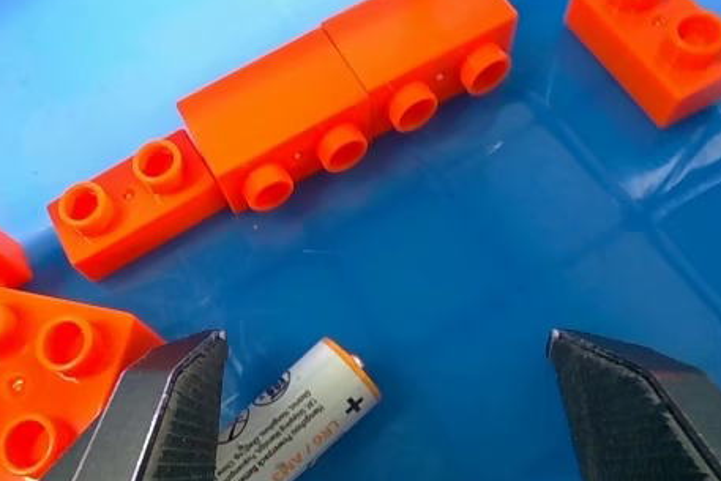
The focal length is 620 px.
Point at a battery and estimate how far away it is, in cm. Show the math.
Position in the image: (280, 443)
Edge pixels: (239, 415), (297, 476)
Size in the image = √((297 − 239)² + (476 − 415)²) = 84 px
True size ≈ 1.4 cm
Distance = focal length × true size / size in the image = 620 × 1.4 / 84 = 10.3 cm
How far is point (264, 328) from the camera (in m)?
0.118
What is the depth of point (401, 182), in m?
0.122
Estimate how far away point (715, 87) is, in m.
0.110
